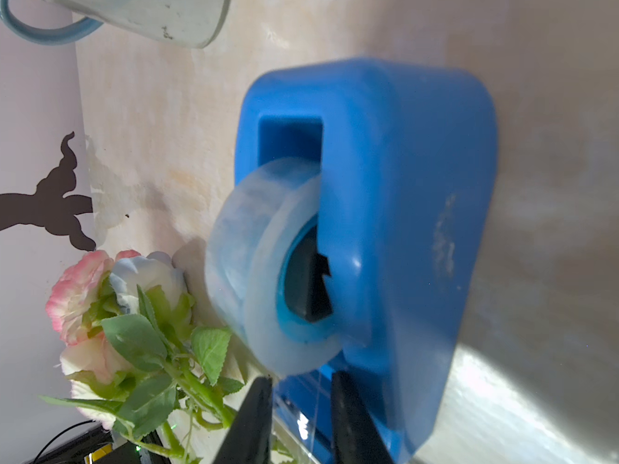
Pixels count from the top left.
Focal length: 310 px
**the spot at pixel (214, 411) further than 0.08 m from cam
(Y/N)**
Y

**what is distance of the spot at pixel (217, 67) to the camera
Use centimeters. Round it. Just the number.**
18

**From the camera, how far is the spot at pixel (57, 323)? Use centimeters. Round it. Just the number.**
23

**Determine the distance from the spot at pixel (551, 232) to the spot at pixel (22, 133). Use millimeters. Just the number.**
661

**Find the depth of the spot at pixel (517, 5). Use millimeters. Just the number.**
76

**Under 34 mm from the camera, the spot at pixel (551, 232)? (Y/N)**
N

